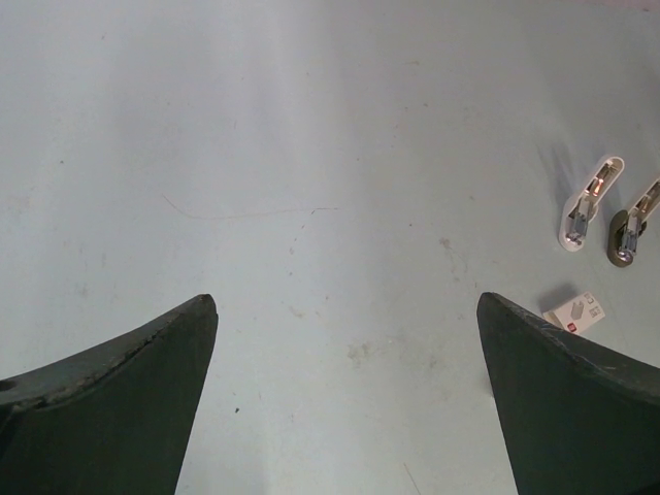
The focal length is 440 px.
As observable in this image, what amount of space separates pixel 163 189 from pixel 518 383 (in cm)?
37.6

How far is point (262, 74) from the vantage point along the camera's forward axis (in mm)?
501

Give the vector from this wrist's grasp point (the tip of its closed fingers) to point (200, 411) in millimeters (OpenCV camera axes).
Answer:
(-103, 106, 190)

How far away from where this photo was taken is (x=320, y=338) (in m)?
0.380

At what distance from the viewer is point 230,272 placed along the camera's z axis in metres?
0.392

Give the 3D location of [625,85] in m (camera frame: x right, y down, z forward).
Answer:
(0.438, -0.241, 0.629)

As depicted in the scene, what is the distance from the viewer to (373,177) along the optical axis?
0.466m

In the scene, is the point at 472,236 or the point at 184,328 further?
the point at 472,236

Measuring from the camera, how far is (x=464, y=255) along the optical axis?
1.457 ft

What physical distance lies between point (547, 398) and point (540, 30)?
71.2 cm

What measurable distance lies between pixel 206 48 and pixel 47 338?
33.9 centimetres

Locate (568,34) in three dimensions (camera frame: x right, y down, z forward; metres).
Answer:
(0.367, -0.327, 0.656)

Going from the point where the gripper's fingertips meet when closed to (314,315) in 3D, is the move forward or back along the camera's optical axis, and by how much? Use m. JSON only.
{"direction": "forward", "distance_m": 0.239}

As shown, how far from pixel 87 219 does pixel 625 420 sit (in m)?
0.415

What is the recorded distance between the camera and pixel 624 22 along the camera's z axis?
706 mm

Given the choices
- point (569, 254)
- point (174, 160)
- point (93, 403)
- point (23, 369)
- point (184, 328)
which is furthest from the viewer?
point (569, 254)

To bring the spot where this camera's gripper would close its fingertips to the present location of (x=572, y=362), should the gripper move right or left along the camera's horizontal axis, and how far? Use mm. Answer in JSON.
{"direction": "right", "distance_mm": 42}

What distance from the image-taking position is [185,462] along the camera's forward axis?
0.323 meters

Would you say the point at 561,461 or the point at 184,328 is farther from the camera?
the point at 184,328

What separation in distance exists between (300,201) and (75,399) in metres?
0.369

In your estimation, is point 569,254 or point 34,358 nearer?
point 34,358

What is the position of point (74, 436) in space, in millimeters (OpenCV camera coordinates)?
(-42, 31, 75)

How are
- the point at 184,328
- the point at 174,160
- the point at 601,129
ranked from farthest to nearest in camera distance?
1. the point at 601,129
2. the point at 174,160
3. the point at 184,328

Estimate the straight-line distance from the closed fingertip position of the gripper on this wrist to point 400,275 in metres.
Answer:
0.279

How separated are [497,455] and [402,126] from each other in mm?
350

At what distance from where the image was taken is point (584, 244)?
18.91 inches

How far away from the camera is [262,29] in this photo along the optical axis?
1.746 ft
